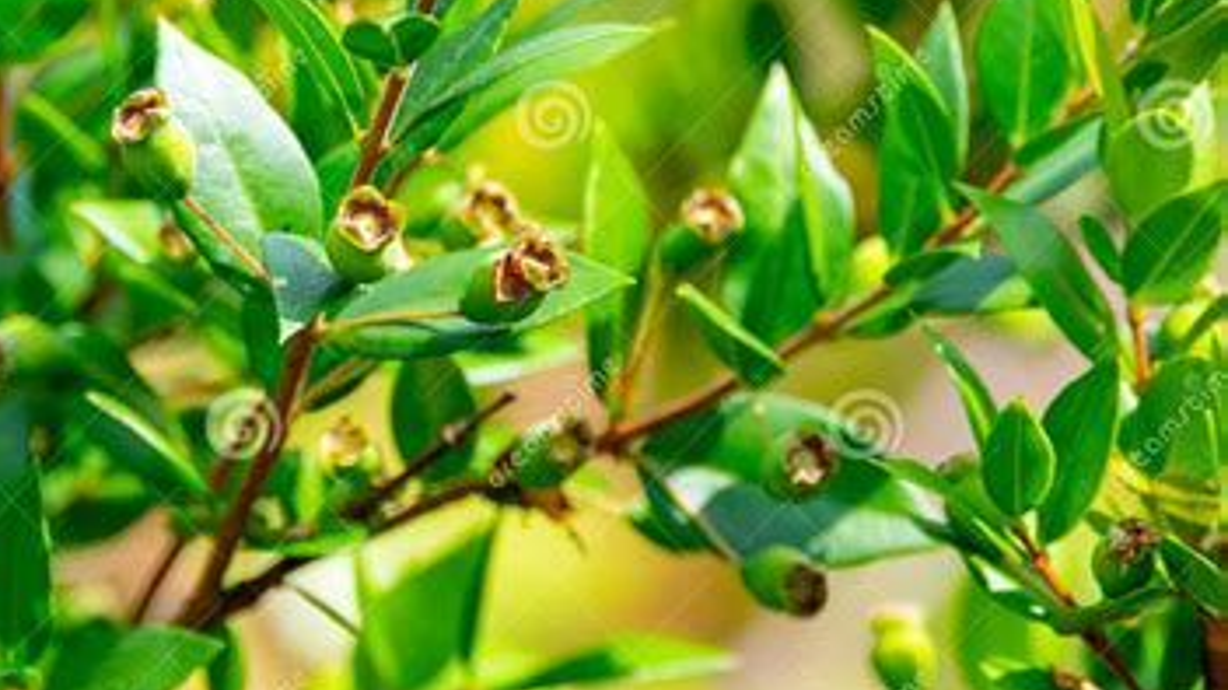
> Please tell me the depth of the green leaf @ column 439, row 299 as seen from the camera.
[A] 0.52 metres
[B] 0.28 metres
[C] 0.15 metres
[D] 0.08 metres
B
